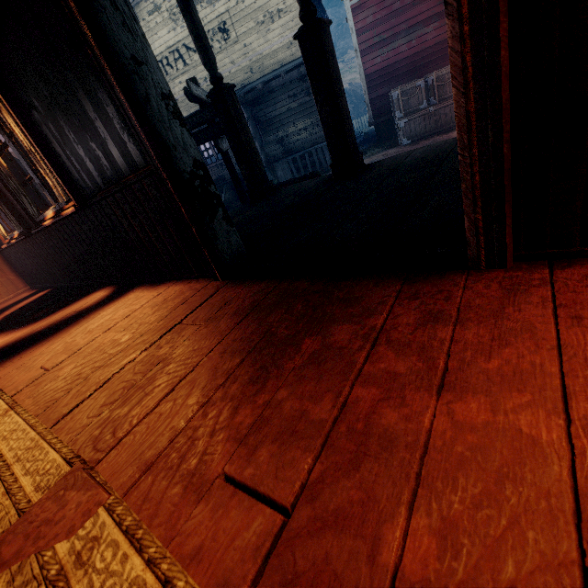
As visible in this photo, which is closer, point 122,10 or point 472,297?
point 472,297

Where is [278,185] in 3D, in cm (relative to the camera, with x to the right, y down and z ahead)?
(-35, -252, 680)

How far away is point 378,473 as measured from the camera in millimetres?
656

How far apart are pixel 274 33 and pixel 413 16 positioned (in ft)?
17.3

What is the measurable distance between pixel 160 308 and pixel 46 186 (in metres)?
2.21

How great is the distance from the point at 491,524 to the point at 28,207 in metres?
4.66

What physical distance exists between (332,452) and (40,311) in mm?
4172

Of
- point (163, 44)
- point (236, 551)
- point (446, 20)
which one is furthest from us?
point (163, 44)

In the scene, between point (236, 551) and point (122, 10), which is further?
point (122, 10)

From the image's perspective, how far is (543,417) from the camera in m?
0.63

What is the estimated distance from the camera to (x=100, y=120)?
1.96 meters

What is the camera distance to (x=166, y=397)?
117 cm

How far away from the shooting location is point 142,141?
1.73 meters

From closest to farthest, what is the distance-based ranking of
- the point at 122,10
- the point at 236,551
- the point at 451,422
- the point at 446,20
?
the point at 236,551, the point at 451,422, the point at 446,20, the point at 122,10

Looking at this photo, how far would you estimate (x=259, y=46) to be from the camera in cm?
1207

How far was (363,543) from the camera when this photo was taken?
1.84 feet

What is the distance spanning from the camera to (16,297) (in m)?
5.43

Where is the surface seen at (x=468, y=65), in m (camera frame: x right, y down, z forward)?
(0.50, -0.66, 0.85)

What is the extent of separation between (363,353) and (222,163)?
52.3ft

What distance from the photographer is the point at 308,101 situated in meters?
12.7

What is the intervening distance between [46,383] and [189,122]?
6.51 m

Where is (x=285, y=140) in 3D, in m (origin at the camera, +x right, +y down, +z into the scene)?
(-0.41, -7.18, 13.71)

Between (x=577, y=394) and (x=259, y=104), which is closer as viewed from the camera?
(x=577, y=394)
